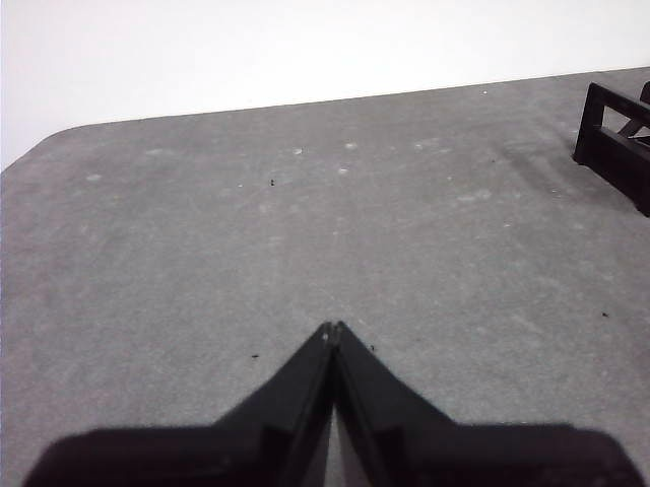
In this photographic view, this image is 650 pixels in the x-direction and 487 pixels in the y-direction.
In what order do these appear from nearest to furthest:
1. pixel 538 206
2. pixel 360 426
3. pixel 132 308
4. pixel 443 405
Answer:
1. pixel 360 426
2. pixel 443 405
3. pixel 132 308
4. pixel 538 206

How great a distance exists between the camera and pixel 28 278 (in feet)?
1.232

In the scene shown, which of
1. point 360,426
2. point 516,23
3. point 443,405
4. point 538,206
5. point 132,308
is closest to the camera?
point 360,426

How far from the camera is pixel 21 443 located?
0.805ft

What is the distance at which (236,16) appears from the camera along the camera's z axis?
0.654 metres

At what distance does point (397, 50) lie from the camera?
0.701 metres

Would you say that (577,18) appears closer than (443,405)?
No

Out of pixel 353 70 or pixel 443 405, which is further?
pixel 353 70

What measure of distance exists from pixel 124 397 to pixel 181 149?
39.7 cm

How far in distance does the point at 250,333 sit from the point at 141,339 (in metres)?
0.072

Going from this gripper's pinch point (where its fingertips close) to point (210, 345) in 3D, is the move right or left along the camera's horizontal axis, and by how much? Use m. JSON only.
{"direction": "left", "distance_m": 0.079}

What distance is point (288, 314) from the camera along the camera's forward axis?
0.314 metres

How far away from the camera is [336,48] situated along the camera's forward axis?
691 mm

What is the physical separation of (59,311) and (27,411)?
0.089m

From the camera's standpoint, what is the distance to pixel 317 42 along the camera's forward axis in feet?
2.242

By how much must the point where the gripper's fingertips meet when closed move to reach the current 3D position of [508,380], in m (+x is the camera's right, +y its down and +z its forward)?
(0.095, 0.046, 0.131)

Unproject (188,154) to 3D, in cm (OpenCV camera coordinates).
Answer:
(-18.0, -11.2, 57.8)

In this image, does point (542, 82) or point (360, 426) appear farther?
point (542, 82)

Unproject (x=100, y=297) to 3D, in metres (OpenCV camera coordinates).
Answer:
(-0.173, 0.040, 0.346)

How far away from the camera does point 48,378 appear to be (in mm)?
283

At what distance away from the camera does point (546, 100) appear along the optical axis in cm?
63.4

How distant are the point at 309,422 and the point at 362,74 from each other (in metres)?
0.697

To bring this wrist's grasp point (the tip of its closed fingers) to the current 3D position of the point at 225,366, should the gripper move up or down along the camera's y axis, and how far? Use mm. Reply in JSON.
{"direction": "down", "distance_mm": 45}

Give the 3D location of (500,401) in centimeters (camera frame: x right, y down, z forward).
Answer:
(8.8, 8.3, 24.4)

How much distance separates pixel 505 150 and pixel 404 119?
163 mm

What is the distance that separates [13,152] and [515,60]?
2.625 feet

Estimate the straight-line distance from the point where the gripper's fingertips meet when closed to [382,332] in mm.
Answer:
175
